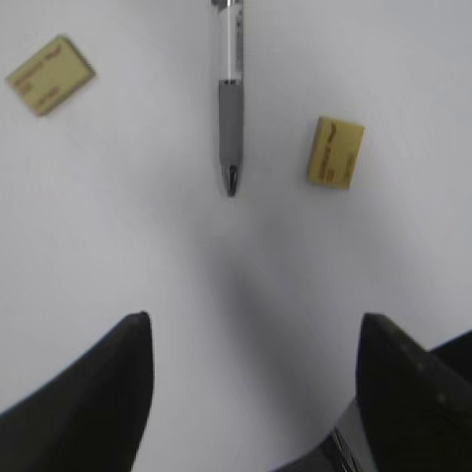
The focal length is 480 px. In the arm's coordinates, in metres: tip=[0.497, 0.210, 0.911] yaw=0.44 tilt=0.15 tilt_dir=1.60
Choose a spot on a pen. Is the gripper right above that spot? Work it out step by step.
Pen: at (231, 109)
Spot straight below the gripper: (235, 224)
Gap right in the image ~ -0.003 m
Gap up in the image ~ 0.059 m
Image right, in the arm's axes = (cos(yaw), sin(yaw)) = (cos(0.44), sin(0.44)) = (0.905, 0.426)
Image up, in the arm's axes = (-sin(yaw), cos(yaw)) = (-0.426, 0.905)
Move = gap right * image right + gap up * image up = -0.003 * (0.905, 0.426) + 0.059 * (-0.426, 0.905) = (-0.028, 0.052) m
Target = tip + move = (0.497, 0.210) + (-0.028, 0.052) = (0.469, 0.262) m
Distance to move = sqrt((-0.028)**2 + 0.052**2) = 0.059 m
Lined up (within 0.02 m)? 0.059 >= 0.02, so no
